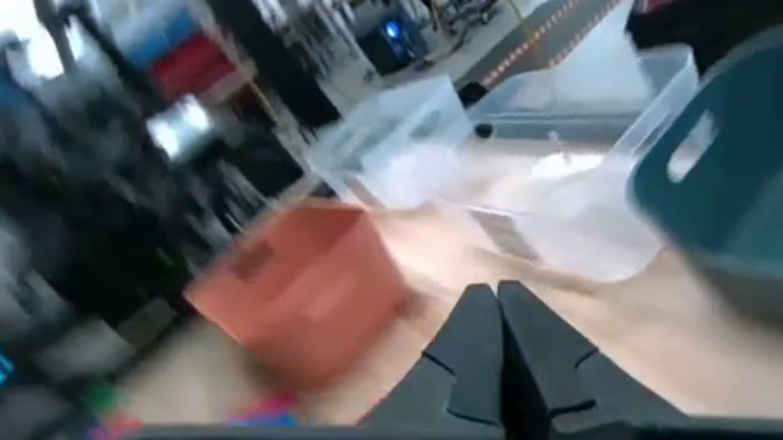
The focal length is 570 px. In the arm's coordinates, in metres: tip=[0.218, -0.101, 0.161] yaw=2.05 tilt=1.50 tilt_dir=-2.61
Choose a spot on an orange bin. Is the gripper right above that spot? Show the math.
Orange bin: at (303, 291)
Where the gripper would land: below the image
Offset right in the image ≈ -0.176 m
Offset up in the image ≈ 0.247 m
Image right, in the arm's axes = (cos(yaw), sin(yaw)) = (cos(2.05), sin(2.05)) = (-0.461, 0.887)
Image up, in the arm's axes = (-sin(yaw), cos(yaw)) = (-0.887, -0.461)
Move = offset right · image right + offset up · image up = -0.176 · (-0.461, 0.887) + 0.247 · (-0.887, -0.461) = (-0.138, -0.270) m
Target = tip + move = (0.218, -0.101) + (-0.138, -0.270) = (0.080, -0.371) m
Distance to move = √((-0.138)² + (-0.270)²) = 0.303 m
Lined up (within 0.02 m)? 0.303 ≥ 0.02, so no
